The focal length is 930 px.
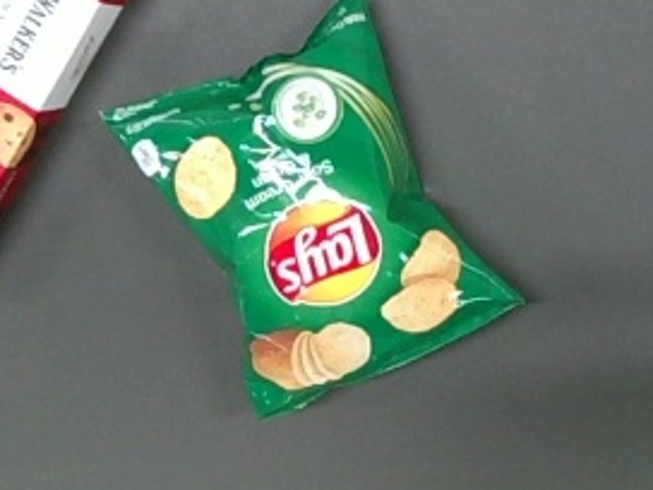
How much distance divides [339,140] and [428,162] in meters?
0.069

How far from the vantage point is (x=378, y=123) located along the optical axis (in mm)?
497

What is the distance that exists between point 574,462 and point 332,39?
0.297 meters

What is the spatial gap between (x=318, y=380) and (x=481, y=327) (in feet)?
0.335

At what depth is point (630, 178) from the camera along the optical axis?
528 mm

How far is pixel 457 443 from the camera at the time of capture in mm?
574

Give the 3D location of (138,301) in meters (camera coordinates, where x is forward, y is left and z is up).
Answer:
(0.576, 0.112, -0.034)

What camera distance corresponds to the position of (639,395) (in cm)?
55.6

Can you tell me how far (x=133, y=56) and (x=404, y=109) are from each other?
15.8 cm

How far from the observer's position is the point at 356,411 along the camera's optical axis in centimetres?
57.5

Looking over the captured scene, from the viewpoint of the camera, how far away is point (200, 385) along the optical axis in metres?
0.583

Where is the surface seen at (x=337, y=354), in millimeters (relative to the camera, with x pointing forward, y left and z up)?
(528, -7, -61)

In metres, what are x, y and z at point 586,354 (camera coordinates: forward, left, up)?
(0.553, -0.158, -0.066)

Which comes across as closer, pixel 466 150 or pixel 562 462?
pixel 466 150

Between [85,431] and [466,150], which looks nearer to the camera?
[466,150]

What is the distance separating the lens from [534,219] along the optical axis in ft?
1.767

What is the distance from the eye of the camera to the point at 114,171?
0.561 metres

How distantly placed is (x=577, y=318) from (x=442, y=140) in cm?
13.4

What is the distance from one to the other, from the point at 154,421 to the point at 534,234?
259 millimetres

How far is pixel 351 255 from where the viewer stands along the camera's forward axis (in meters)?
0.508
